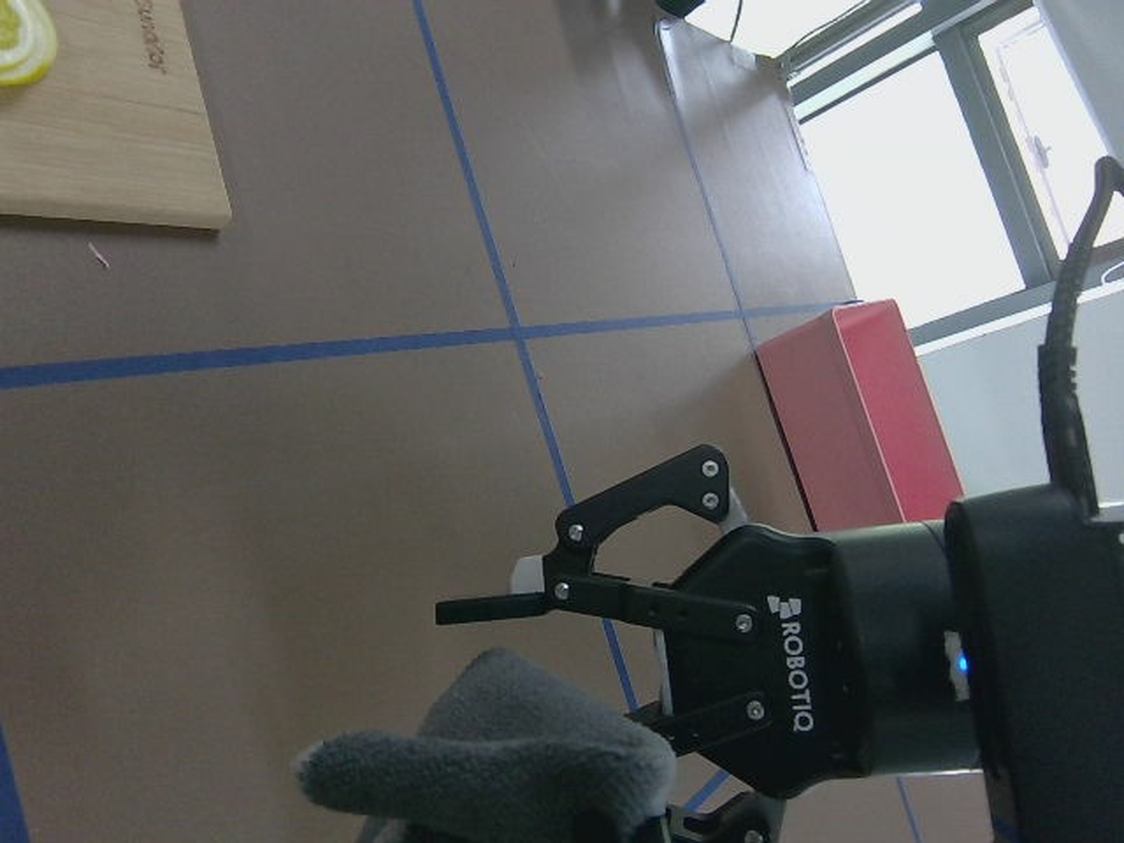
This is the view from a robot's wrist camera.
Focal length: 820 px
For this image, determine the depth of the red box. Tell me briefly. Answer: Measured from the camera, the red box is 87.7 cm away.
